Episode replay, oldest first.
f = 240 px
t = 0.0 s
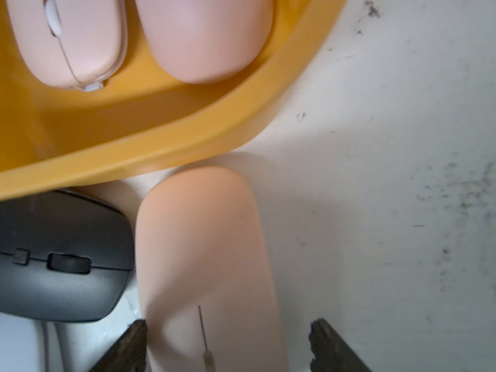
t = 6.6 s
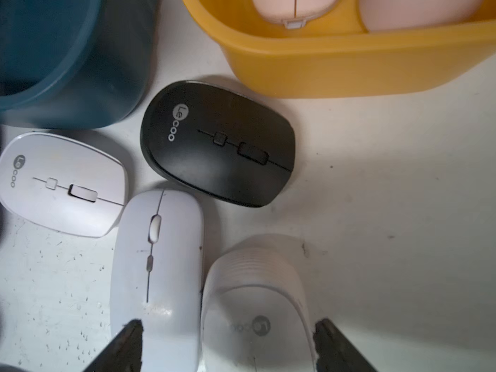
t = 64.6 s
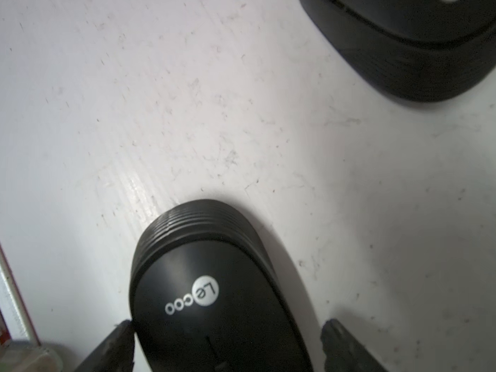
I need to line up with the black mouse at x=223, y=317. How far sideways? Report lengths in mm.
3 mm left.

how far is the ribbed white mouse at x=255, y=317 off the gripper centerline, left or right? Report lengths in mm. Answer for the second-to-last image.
12 mm right.

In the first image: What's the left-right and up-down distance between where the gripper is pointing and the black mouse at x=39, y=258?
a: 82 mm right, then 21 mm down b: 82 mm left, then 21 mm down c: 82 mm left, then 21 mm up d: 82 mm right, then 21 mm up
c

